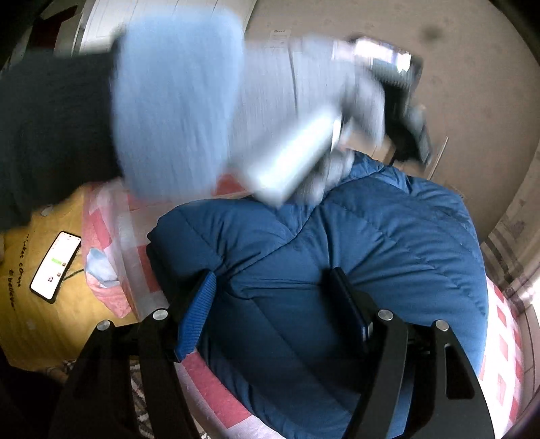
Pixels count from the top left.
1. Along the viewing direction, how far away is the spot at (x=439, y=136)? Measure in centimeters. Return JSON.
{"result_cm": 78.4}
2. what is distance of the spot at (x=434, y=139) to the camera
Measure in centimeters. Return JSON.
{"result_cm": 81.0}
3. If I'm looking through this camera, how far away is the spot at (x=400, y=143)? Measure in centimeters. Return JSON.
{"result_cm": 16.0}
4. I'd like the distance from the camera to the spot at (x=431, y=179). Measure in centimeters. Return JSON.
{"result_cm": 88.8}
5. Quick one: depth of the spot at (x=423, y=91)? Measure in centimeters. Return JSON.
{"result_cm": 75.8}
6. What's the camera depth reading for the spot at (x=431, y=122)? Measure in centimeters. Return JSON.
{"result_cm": 79.2}
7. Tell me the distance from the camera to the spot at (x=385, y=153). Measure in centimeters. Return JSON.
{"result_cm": 102.8}
